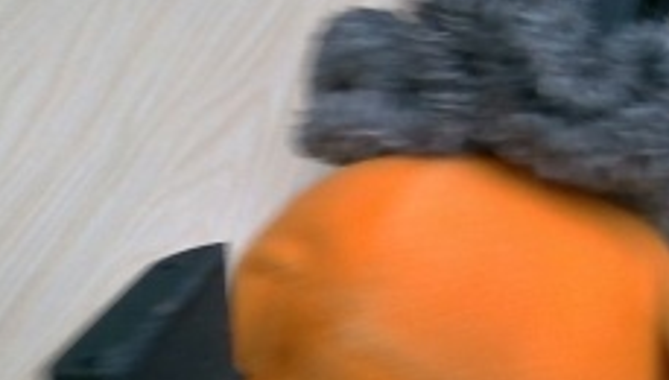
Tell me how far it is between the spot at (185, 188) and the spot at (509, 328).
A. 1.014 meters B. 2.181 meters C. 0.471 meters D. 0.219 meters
D.
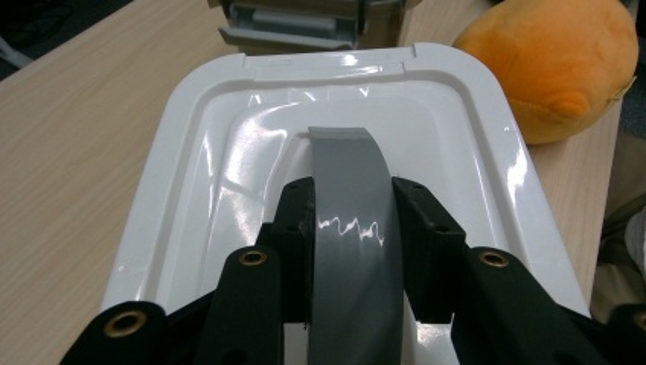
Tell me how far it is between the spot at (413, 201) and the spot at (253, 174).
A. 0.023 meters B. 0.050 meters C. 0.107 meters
C.
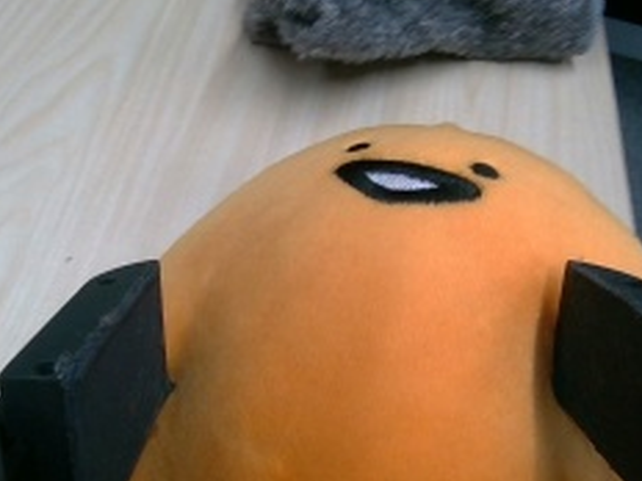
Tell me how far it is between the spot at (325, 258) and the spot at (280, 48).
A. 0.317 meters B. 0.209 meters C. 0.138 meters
B.
